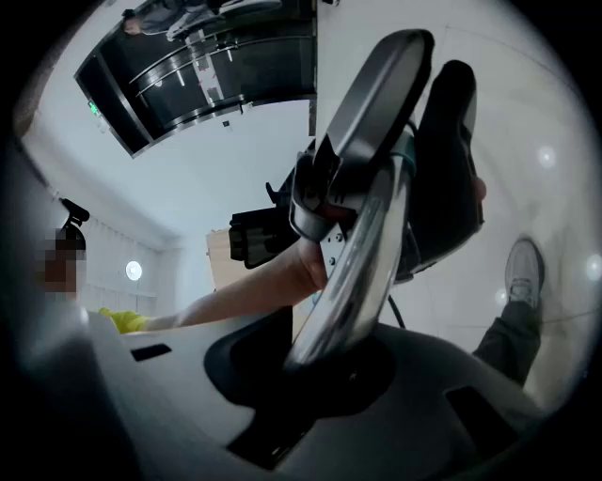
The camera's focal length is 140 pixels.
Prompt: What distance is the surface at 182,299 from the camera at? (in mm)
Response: 3015 mm.

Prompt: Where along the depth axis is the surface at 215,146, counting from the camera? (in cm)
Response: 181.8 cm.

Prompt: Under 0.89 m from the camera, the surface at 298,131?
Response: No.

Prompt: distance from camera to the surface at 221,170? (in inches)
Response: 85.8 in.

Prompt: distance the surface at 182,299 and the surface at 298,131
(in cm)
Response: 475.5 cm.

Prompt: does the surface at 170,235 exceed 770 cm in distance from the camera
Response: No.

